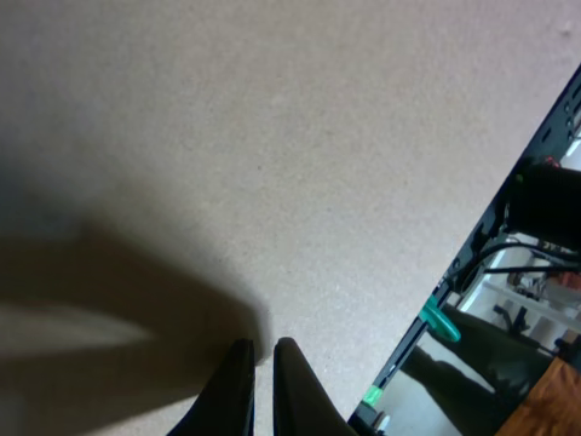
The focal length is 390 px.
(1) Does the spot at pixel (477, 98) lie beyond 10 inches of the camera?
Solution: No
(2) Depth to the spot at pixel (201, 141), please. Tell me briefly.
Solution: Maybe 3.2 inches.
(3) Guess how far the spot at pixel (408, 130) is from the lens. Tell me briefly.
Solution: Looks like 4.3 inches.
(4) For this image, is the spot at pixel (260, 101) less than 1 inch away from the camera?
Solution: No
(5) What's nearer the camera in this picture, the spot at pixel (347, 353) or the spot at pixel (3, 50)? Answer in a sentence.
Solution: The spot at pixel (3, 50) is closer to the camera.
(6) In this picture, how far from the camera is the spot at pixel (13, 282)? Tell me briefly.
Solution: Roughly 2.7 inches from the viewpoint.
